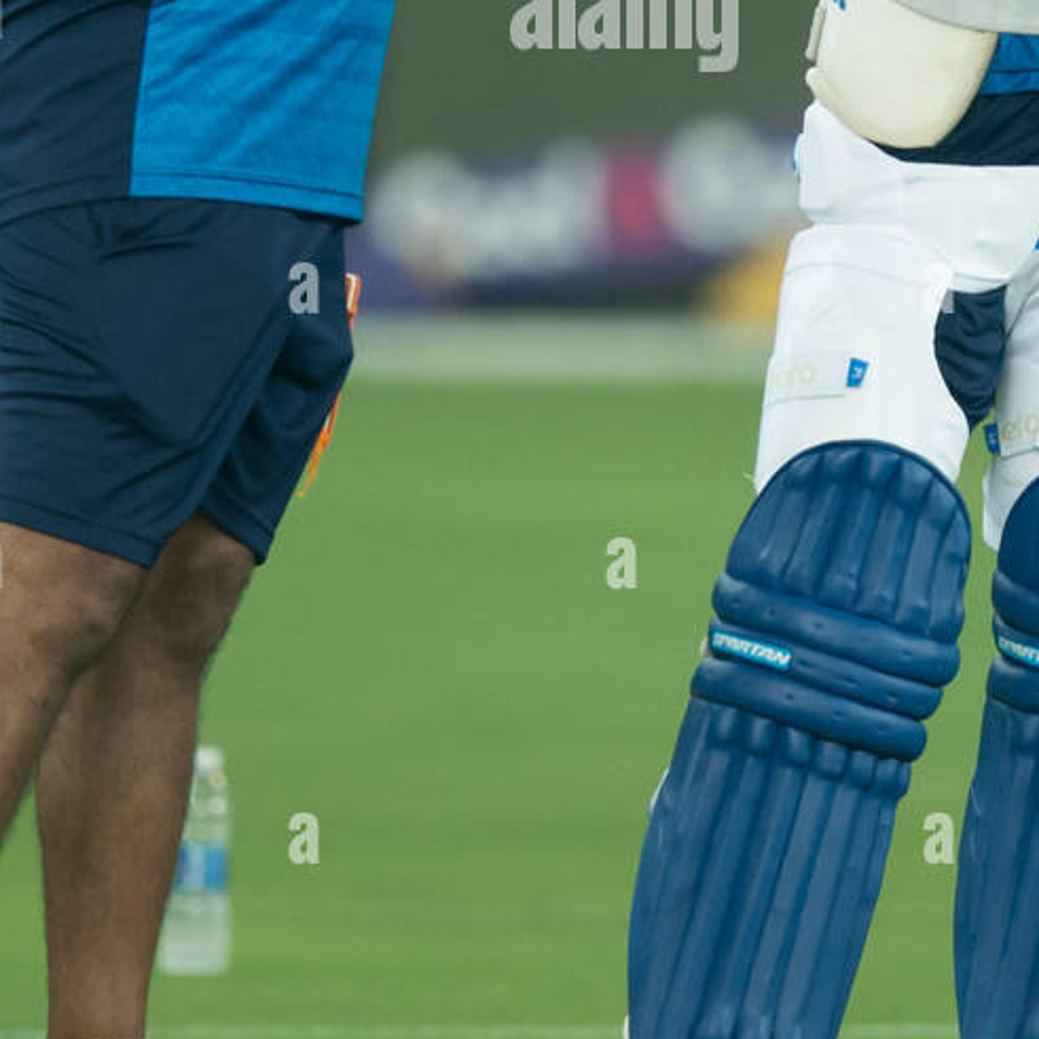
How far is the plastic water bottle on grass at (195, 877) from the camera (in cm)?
691.8
